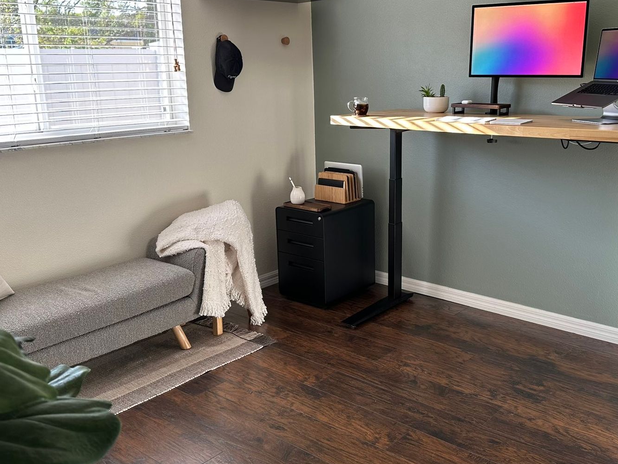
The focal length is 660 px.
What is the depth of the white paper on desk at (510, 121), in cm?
298.2
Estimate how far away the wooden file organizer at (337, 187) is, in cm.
401.6
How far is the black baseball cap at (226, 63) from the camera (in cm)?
371.9
